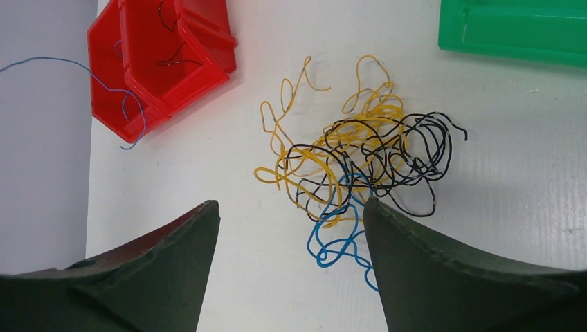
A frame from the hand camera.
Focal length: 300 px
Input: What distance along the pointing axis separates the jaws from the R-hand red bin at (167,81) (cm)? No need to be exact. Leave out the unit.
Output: 26
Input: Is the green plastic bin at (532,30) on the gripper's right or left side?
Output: right
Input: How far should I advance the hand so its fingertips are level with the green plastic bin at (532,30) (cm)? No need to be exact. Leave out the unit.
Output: 8
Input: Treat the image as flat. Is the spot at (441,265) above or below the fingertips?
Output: below
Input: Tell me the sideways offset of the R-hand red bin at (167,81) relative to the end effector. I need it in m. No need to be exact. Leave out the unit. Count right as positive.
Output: -0.17
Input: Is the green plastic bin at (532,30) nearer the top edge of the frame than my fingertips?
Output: yes
